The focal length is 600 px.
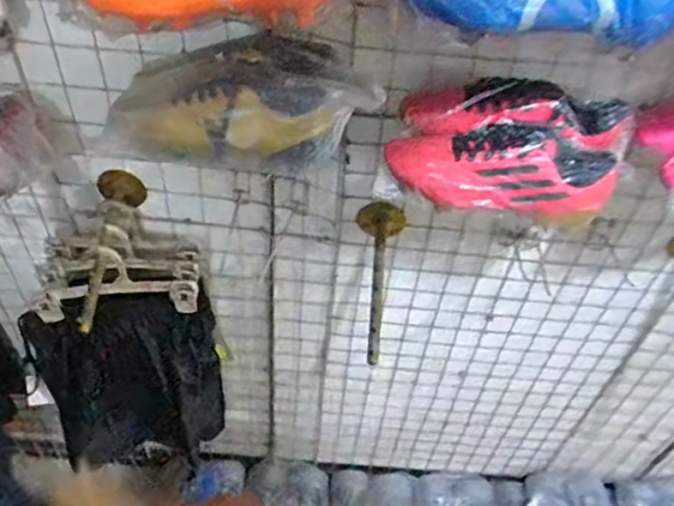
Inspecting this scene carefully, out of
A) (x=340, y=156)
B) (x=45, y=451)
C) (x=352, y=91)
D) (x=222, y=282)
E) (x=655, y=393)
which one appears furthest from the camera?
(x=45, y=451)

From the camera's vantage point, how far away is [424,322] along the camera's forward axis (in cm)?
114.4

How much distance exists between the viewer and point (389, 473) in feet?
5.172

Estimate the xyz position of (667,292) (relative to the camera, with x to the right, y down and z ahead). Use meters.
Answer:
(0.567, 0.068, 1.035)

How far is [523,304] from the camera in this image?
3.541 feet

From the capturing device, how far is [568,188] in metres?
0.649

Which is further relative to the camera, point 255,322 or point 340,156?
point 255,322

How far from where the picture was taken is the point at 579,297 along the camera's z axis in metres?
1.054

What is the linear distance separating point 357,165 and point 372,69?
156mm

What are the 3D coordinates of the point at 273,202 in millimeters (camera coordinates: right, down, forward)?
(-98, -78, 939)

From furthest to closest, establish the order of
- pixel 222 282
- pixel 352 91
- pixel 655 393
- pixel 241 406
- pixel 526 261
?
pixel 241 406, pixel 655 393, pixel 222 282, pixel 526 261, pixel 352 91

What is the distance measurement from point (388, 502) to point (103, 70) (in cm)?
124.7

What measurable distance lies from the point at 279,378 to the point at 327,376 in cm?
10.9

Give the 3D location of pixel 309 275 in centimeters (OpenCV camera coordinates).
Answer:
(-5.0, 4.0, 107.2)

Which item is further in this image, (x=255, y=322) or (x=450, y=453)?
(x=450, y=453)

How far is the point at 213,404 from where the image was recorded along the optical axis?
44.24 inches

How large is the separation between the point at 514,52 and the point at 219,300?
26.58 inches

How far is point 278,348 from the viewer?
123.7 centimetres

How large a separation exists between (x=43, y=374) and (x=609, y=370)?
41.61 inches

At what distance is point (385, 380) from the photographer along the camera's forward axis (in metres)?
1.299

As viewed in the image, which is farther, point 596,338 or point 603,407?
point 603,407

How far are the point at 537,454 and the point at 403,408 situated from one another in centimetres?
37.8

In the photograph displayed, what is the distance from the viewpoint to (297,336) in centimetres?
119.0
